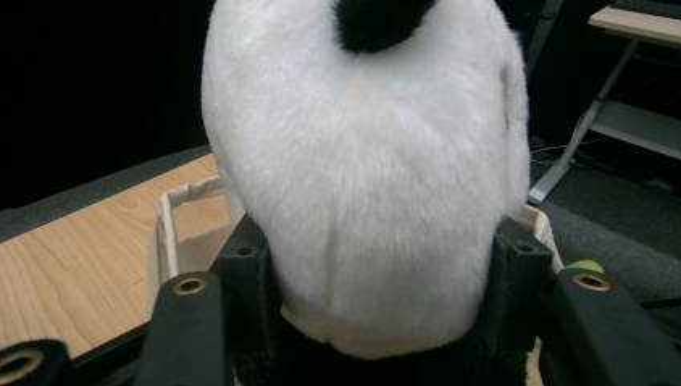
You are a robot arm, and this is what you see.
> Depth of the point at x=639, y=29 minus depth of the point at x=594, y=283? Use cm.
Approx. 97.9 cm
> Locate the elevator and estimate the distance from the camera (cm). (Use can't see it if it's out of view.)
can't see it
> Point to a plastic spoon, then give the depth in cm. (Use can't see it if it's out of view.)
can't see it
